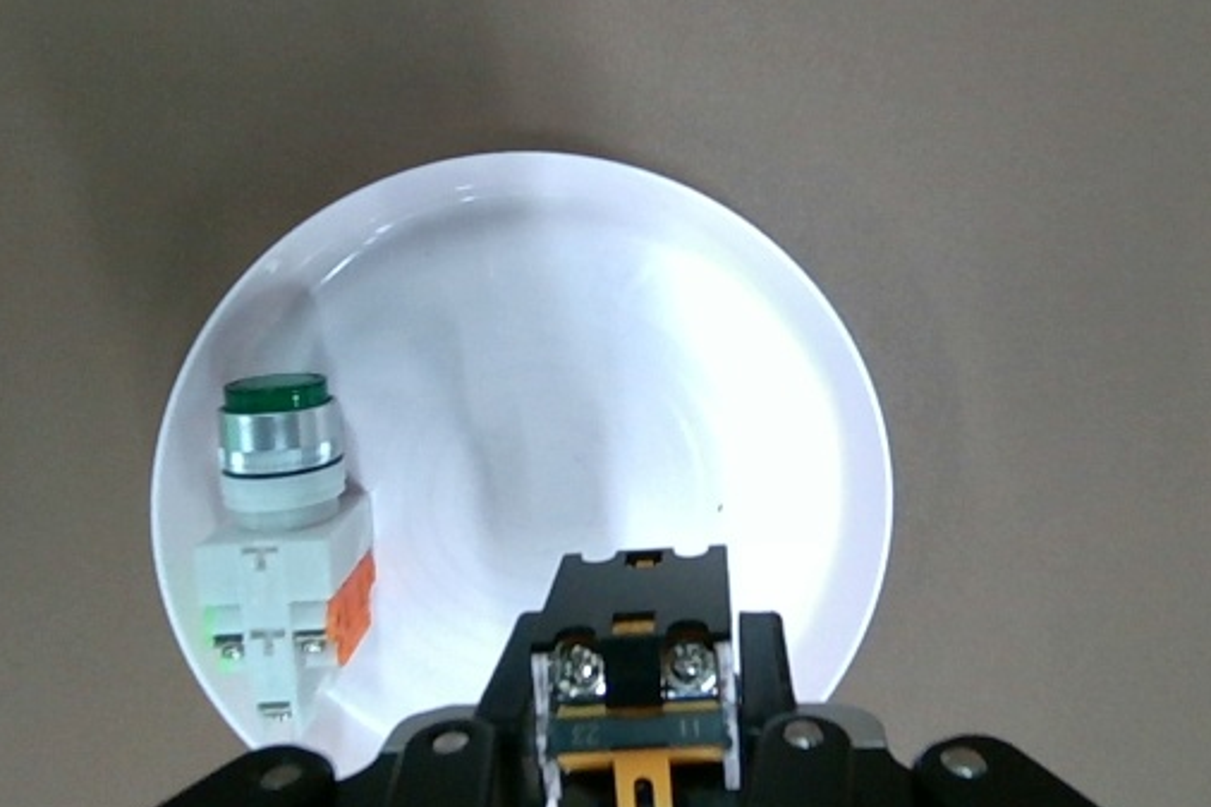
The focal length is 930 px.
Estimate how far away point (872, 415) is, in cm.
24.1
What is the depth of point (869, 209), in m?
0.252
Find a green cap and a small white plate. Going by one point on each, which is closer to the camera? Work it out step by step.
Green cap: pixel (281, 391), depth ≈ 21.4 cm
Small white plate: pixel (573, 358), depth ≈ 24.5 cm
Compare the depths: 21.4 < 24.5
Closer to the camera: green cap
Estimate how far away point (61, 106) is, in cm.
22.3
